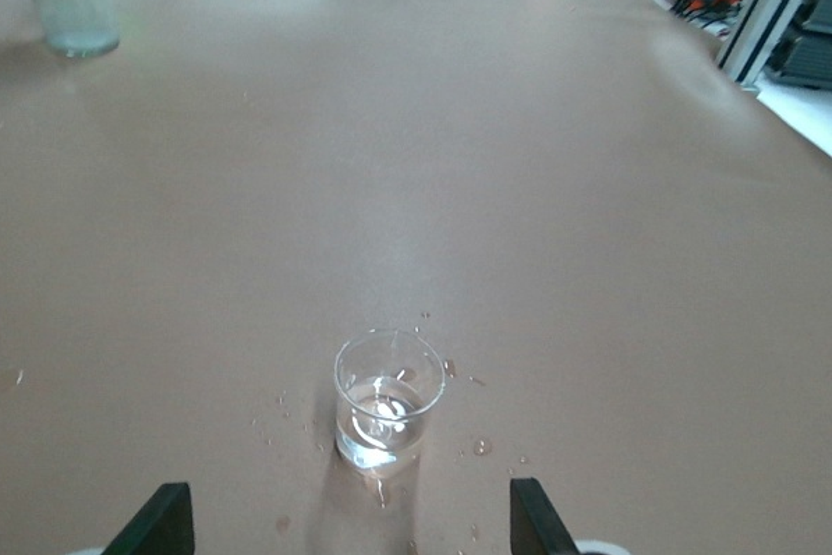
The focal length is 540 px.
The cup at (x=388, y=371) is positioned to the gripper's right.
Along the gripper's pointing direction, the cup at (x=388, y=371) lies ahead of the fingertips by 0.152 m.
